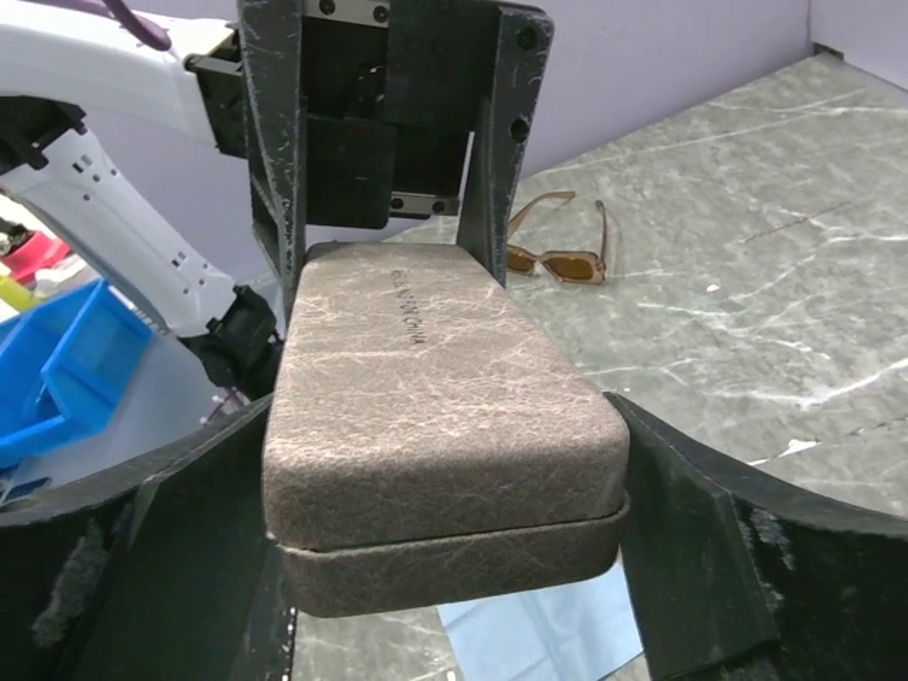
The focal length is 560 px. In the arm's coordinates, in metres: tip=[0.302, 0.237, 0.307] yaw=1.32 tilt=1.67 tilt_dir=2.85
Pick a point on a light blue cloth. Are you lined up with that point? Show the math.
Light blue cloth: pixel (572, 632)
Where the gripper would land, going straight down: (444, 406)
Gap right in the picture ≈ -0.033 m, after correcting for the viewing angle (in raw pixels, the point is right of the landing spot)
Gap up in the picture ≈ 0.036 m, after correcting for the viewing angle (in raw pixels, the point is below the landing spot)
Picture right, in the arm's axes = (cos(yaw), sin(yaw)) = (cos(1.32), sin(1.32)) = (0.248, 0.969)
Picture up, in the arm's axes = (-sin(yaw), cos(yaw)) = (-0.969, 0.248)
Move = gap right × picture right + gap up × picture up = -0.033 × (0.248, 0.969) + 0.036 × (-0.969, 0.248) = (-0.043, -0.023) m
Target = tip + move = (0.302, 0.237) + (-0.043, -0.023) = (0.259, 0.214) m
Distance to move = √((-0.043)² + (-0.023)²) = 0.049 m
Lined up (within 0.02 m)? 0.049 ≥ 0.02, so no
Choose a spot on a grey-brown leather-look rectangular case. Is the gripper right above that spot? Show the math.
Grey-brown leather-look rectangular case: pixel (446, 460)
Where the gripper would land, going straight down: (444, 406)
Gap right in the picture ≈ 0.017 m
Gap up in the picture ≈ -0.043 m
Picture right, in the arm's axes = (cos(yaw), sin(yaw)) = (cos(1.32), sin(1.32)) = (0.248, 0.969)
Picture up, in the arm's axes = (-sin(yaw), cos(yaw)) = (-0.969, 0.248)
Move = gap right × picture right + gap up × picture up = 0.017 × (0.248, 0.969) + (-0.043) × (-0.969, 0.248) = (0.046, 0.006) m
Target = tip + move = (0.302, 0.237) + (0.046, 0.006) = (0.348, 0.243) m
Distance to move = √(0.046² + 0.006²) = 0.046 m
Lined up (within 0.02 m)? 0.046 ≥ 0.02, so no
